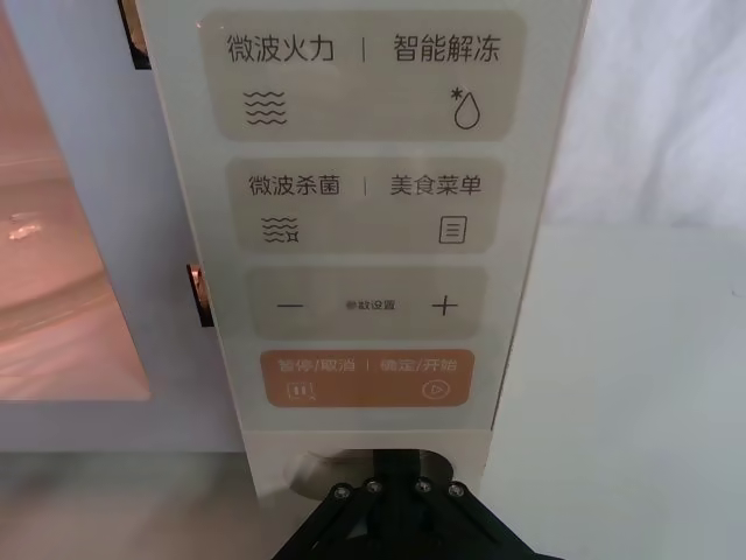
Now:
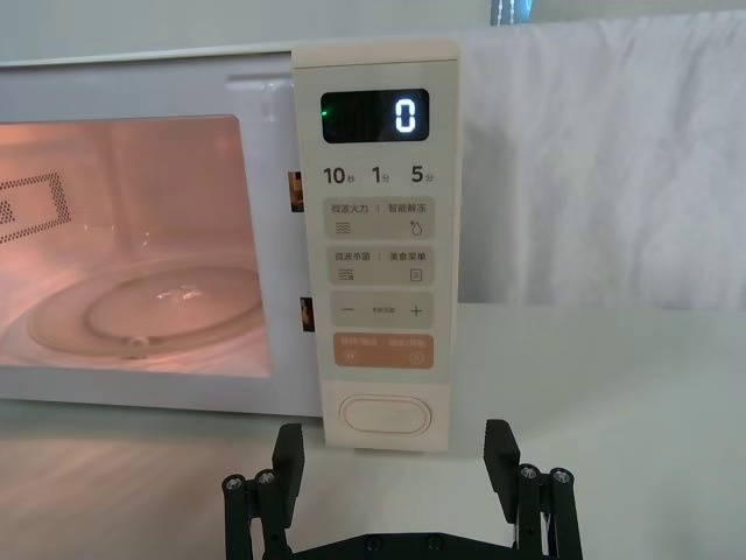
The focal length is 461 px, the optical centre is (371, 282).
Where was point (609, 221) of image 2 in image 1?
[629, 111]
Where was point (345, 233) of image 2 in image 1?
[273, 125]
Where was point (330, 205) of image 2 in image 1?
[224, 39]
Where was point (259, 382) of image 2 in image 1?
[131, 410]
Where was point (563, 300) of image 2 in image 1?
[558, 215]
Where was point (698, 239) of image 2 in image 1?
[736, 136]
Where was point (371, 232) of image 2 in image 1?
[343, 121]
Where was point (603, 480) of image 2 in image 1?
[709, 532]
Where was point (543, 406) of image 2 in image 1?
[587, 394]
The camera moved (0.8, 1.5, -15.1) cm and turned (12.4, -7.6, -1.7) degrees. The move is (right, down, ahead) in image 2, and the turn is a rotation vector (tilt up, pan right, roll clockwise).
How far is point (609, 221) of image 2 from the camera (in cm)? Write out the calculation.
In image 1: (629, 111)
Lens distortion: small
Corrected for the turn = (629, 111) rotated by (-12.4, 7.6, 1.7) degrees = (703, 217)
Disparity in x = 703 − 609 = 94 px
Pixels from centre = 703 − 371 = 332 px
Depth = (focal length × move right − pixels from centre × move ahead) / disparity = (461 × 0.8 − 332 × (-15.1)) / 94 = (368.8 − (-5013.2)) / 94 = 5382 / 94 = 57.3 cm
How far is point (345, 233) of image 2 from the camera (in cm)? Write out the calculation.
In image 1: (273, 125)
Lens distortion: small
Corrected for the turn = (273, 125) rotated by (-12.4, 7.6, 1.7) degrees = (342, 230)
Disparity in x = 342 − 345 = -3 px, too small to triangulate
Estimated depth ≈ 24.8 cm
